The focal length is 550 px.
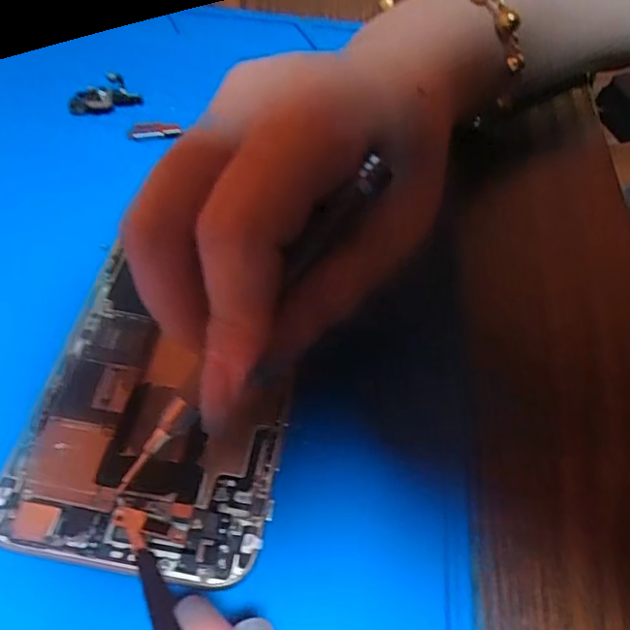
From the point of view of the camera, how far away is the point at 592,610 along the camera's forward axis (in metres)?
0.133

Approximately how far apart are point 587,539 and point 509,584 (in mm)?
26

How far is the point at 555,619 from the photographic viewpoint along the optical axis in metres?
0.132

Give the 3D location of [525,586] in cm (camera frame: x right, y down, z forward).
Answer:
(5.2, 6.7, 13.6)

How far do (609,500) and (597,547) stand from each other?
0.045 feet

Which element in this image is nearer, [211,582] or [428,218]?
[211,582]

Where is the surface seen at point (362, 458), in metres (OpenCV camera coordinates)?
(0.013, 0.039, 0.149)

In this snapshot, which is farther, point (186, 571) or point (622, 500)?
point (622, 500)

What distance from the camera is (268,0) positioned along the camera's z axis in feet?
0.898

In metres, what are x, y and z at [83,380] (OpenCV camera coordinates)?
(-0.064, 0.018, 0.151)

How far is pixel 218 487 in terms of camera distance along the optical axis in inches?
5.56

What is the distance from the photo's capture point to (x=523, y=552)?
14.1 cm

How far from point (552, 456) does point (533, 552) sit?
2.7cm

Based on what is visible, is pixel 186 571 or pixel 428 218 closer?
pixel 186 571

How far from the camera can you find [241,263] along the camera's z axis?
0.112m

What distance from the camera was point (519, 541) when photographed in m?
0.142

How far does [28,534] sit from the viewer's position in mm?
128

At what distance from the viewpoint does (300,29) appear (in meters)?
0.271

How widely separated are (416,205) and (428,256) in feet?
0.052

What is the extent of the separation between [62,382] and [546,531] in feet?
0.446

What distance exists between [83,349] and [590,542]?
148mm
